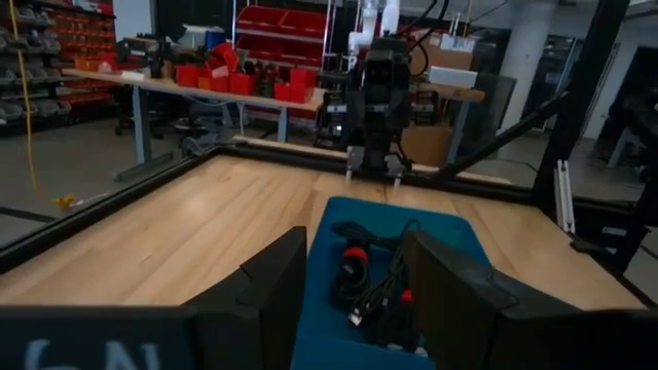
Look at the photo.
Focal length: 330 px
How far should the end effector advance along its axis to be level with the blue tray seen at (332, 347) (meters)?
0.080
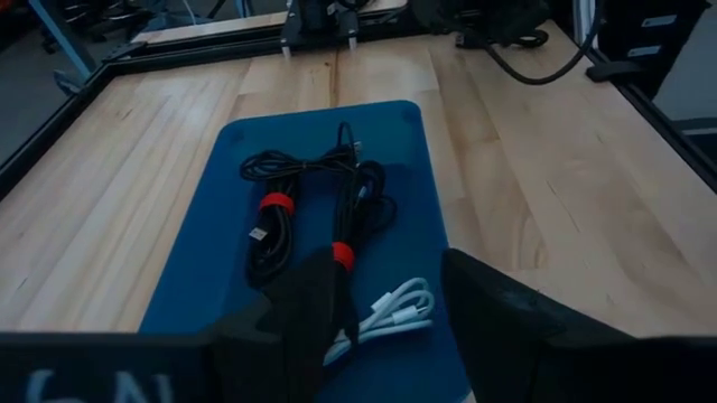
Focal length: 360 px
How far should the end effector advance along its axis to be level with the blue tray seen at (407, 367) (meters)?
0.089
